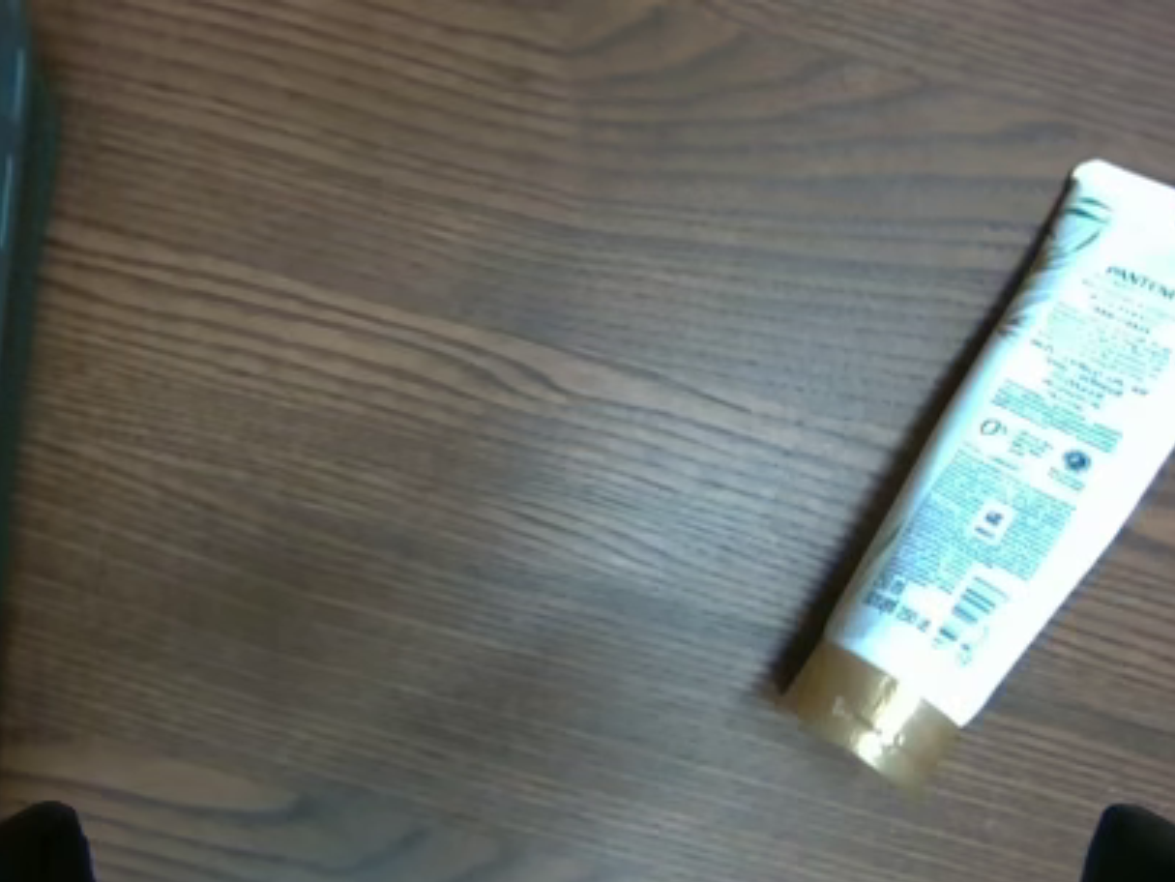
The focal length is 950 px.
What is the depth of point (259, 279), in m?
0.309
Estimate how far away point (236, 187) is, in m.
0.308
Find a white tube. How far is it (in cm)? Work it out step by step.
Position in the image: (1161, 277)
Endpoints: (954, 402), (1119, 526)
Span in pixels = sqrt((1119 - 954)^2 + (526 - 402)^2) = 206 px
Physical span: about 6.0 cm
Depth = focal length * physical span / span in pixels = 950 * 6.0 / 206 = 27.7 cm
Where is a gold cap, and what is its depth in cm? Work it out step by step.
Position in the image: (851, 700)
Endpoints: (803, 670), (938, 760)
Span in pixels = sqrt((938 - 803)^2 + (760 - 670)^2) = 162 px
Physical span: about 4.6 cm
Depth = focal length * physical span / span in pixels = 950 * 4.6 / 162 = 27.0 cm
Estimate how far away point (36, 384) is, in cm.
30.6
